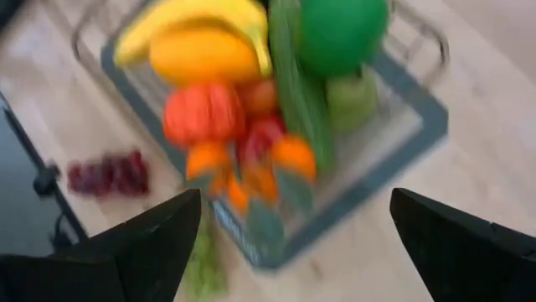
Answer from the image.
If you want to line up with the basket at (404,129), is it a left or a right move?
Right
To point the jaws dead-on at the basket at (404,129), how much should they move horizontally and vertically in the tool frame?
Right 141 mm; down 27 mm
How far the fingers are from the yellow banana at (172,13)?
About 244 mm
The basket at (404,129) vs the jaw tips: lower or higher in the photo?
Higher
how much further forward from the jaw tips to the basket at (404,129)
About 197 mm
